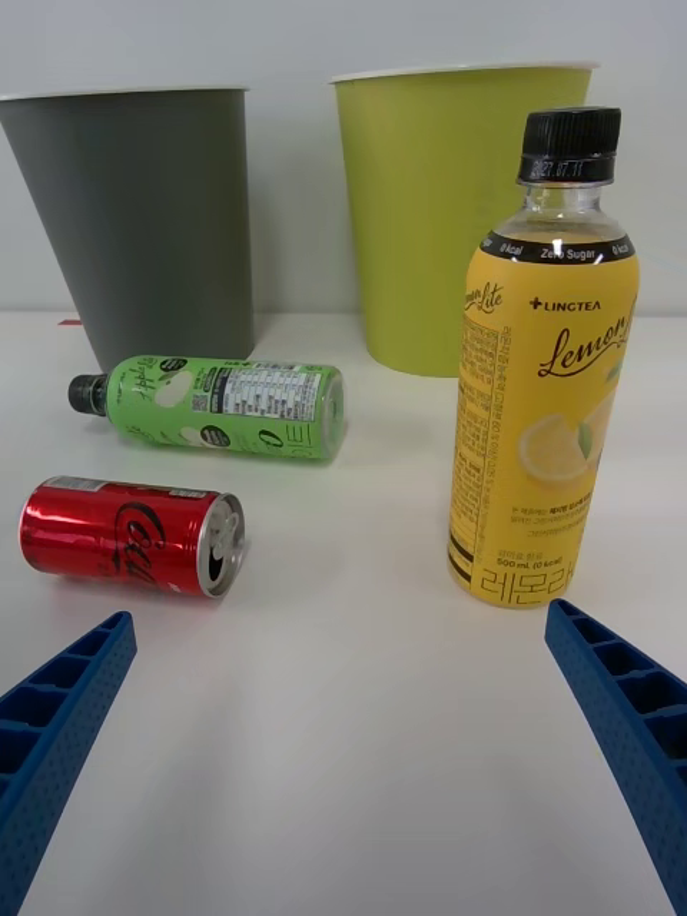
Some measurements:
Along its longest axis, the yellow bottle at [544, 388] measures 20.5 cm.
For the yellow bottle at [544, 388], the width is 6.0 cm.
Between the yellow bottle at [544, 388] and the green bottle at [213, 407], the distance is 23.1 cm.
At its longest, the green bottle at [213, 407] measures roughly 21.0 cm.
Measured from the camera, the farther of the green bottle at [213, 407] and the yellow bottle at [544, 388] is the green bottle.
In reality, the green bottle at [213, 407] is 6.3 cm wide.
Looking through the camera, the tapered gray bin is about 42.5 cm away.
